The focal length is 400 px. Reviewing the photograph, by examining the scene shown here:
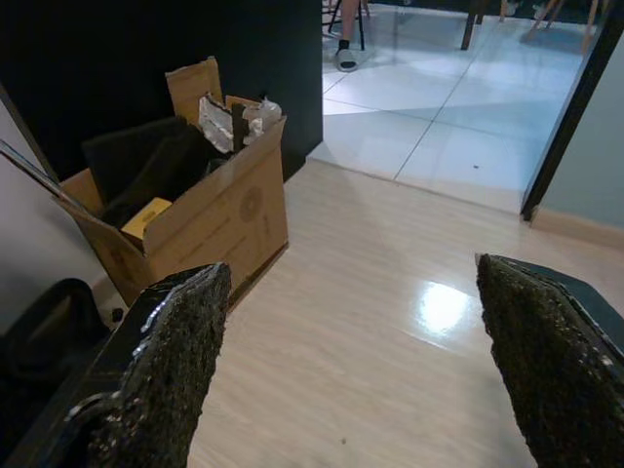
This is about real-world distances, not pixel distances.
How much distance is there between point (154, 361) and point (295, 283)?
991 mm

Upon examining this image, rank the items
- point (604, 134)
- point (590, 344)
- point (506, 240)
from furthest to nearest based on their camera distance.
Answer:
point (506, 240) > point (604, 134) > point (590, 344)

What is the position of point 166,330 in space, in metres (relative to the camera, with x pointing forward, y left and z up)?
(0.069, 0.026, -0.017)

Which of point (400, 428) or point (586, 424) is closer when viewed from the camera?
point (586, 424)

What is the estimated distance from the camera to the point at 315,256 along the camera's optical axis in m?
1.12

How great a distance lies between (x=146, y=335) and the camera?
0.219ft

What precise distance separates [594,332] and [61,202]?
2.506 ft

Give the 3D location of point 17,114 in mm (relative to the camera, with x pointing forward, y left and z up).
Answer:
(608, 457, 185)

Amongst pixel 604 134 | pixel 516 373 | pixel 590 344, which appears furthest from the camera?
pixel 604 134

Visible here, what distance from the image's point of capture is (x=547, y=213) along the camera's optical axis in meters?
1.15

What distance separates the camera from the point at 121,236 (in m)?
0.65

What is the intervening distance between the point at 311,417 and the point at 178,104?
0.70 m

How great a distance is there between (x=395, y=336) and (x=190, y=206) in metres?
0.54

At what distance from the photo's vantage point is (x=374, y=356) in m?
0.89

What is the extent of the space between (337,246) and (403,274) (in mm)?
203

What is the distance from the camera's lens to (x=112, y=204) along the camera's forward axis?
742mm

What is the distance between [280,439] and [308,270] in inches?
17.12

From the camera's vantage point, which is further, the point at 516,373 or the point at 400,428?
the point at 400,428

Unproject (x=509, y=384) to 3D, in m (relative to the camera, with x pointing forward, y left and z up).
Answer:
(0.087, -0.043, -0.033)

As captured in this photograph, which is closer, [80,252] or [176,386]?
[176,386]

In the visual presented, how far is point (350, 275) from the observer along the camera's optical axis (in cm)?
106.5

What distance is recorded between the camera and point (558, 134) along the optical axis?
1041 mm

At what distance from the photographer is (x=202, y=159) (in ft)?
2.67
